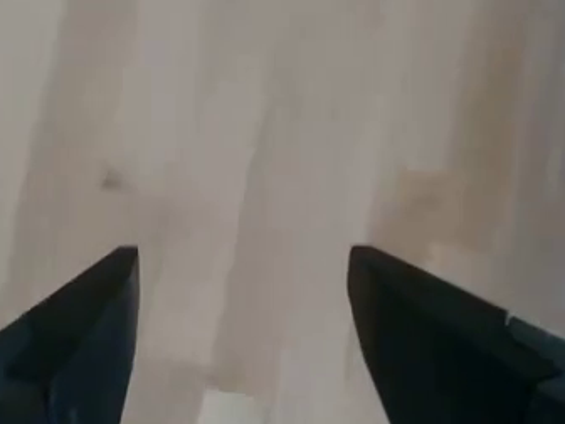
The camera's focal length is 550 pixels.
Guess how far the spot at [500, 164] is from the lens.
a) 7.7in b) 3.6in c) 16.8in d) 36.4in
c
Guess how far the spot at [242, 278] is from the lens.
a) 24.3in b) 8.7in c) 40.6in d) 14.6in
d
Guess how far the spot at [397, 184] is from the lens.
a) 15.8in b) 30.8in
a
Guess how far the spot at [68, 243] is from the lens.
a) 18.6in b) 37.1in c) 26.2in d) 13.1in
d
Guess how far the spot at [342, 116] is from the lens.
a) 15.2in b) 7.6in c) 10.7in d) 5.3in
a
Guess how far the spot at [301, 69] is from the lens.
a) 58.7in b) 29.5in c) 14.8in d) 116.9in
c
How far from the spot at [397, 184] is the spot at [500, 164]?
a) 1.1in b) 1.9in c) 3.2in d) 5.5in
c
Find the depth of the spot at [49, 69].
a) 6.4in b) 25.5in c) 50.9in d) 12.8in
d
